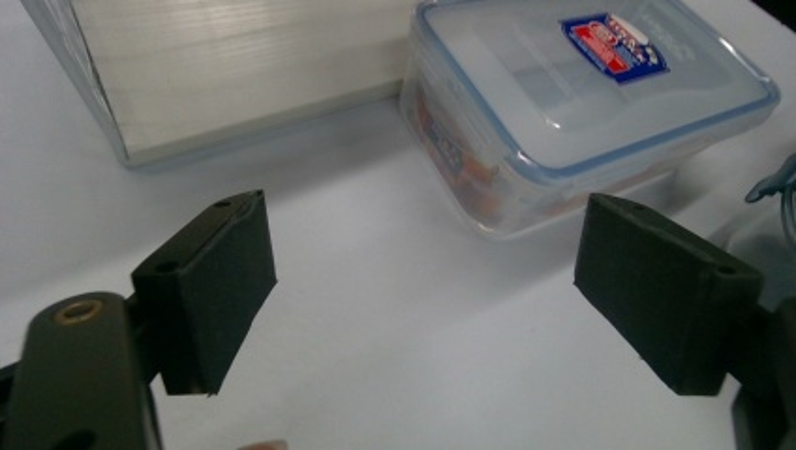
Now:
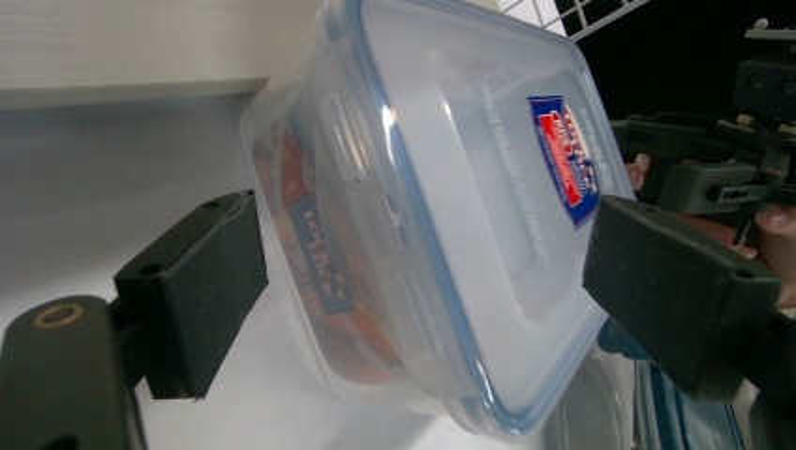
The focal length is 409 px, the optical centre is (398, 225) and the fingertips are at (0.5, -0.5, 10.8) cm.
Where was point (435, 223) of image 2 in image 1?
[480, 90]
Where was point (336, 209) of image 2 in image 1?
[441, 113]
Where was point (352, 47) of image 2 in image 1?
[421, 30]
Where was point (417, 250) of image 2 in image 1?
[472, 104]
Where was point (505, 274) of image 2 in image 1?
[538, 109]
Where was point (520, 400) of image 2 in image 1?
[557, 164]
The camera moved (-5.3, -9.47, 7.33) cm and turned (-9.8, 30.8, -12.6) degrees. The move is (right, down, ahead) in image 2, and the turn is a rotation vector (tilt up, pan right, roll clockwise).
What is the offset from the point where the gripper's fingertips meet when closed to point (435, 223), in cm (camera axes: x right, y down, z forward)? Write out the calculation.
Match in image 1: (480, 90)
Lens distortion: small
With the camera's turn undone = (480, 90) rotated by (9.8, -30.8, 12.6) degrees = (292, 0)
Parallax in y = 0 - 223 = -223 px
Pixels from centre = 0 - 225 = -225 px
Depth = (focal length · move down - pixels from centre · move ahead) / parallax = (409 · (-9.47) - (-225) · 7.33) / (-223) = (-3873.23 - (-1649.25)) / (-223) = -2223.98 / (-223) = 10.0 cm
Right of the camera = (x - centre x) · depth / focal length = (435 - 398) · 10.0 / 409 = 0.9 cm
Down from the camera = (y - centre y) · depth / focal length = (223 - 225) · 10.0 / 409 = 0.0 cm
From the fingertips = (right, down, depth) - fingertips = (0.9, 0.0, 10.0) - (0.5, -0.5, 10.8) = (0.4, 0.5, -0.8) cm
Between the fingers? yes
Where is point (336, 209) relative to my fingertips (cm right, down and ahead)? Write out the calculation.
Match in image 1: (441, 113)
Lens distortion: small
With the camera's turn undone = (441, 113) rotated by (9.8, -30.8, 12.6) degrees = (243, 7)
Parallax in y = 7 - 209 = -202 px
Pixels from centre = 7 - 225 = -218 px
Depth = (focal length · move down - pixels from centre · move ahead) / parallax = (409 · (-9.47) - (-218) · 7.33) / (-202) = (-3873.23 - (-1597.94)) / (-202) = -2275.29 / (-202) = 11.3 cm
Right of the camera = (x - centre x) · depth / focal length = (336 - 398) · 11.3 / 409 = -1.7 cm
Down from the camera = (y - centre y) · depth / focal length = (209 - 225) · 11.3 / 409 = -0.4 cm
From the fingertips = (right, down, depth) - fingertips = (-1.7, -0.4, 11.3) - (0.5, -0.5, 10.8) = (-2.2, 0.1, 0.5) cm
Between the fingers? maybe
